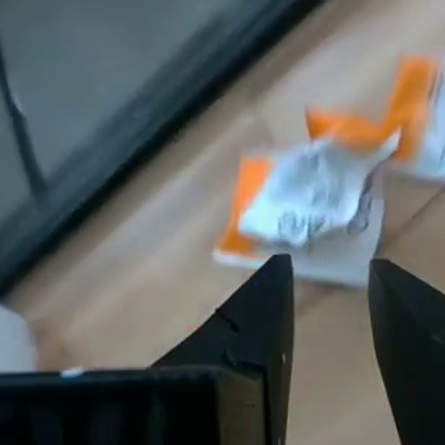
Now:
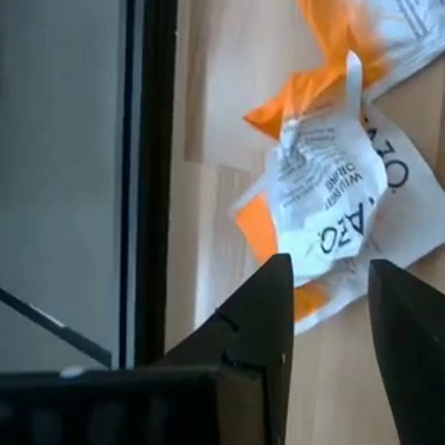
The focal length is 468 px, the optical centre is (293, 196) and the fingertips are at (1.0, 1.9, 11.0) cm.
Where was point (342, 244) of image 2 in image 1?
[293, 230]
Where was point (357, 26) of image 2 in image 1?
[417, 121]
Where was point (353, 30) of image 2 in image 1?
[412, 121]
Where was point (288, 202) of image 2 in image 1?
[283, 182]
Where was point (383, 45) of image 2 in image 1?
[421, 145]
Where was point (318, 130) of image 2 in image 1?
[340, 158]
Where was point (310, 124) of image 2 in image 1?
[338, 150]
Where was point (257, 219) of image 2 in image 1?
[255, 174]
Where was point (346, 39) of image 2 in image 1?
[404, 122]
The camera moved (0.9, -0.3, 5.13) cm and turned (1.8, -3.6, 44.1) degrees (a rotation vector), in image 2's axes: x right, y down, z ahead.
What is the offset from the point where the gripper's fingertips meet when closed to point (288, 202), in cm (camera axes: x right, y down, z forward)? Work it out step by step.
Match in image 1: (283, 182)
Lens distortion: small
With the camera's turn undone = (283, 182) rotated by (-1.8, 3.6, -44.1) degrees = (308, 195)
Parallax in x = 308 − 288 = 20 px
Pixels from centre = 308 − 293 = 15 px
Depth = (focal length × move right − pixels from centre × move ahead) / parallax = (468 × 0.9 − 15 × 5.13) / 20 = (421.2 − 76.95) / 20 = 344.25 / 20 = 17.2 cm
Right of the camera = (x − centre x) × depth / focal length = (288 − 293) × 17.2 / 468 = -0.2 cm
Down from the camera = (y − centre y) × depth / focal length = (202 − 196) × 17.2 / 468 = 0.2 cm
From the fingertips = (right, down, depth) − fingertips = (-0.2, 0.2, 17.2) − (1.0, 1.9, 11.0) = (-1.2, -1.7, 6.2) cm
Between the fingers? no
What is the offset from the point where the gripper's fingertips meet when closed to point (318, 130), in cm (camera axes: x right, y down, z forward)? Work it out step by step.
Match in image 1: (340, 158)
Lens distortion: small, but there's too little parallax to triangulate reliably
Estimated depth ≈ 15.7 cm
Right of the camera = (x − centre x) × depth / focal length = (318 − 293) × 15.7 / 468 = 0.8 cm
Down from the camera = (y − centre y) × depth / focal length = (130 − 196) × 15.7 / 468 = -2.2 cm
From the fingertips = (right, down, depth) − fingertips = (0.8, -2.2, 15.7) − (1.0, 1.9, 11.0) = (-0.2, -4.1, 4.7) cm
Between the fingers? no
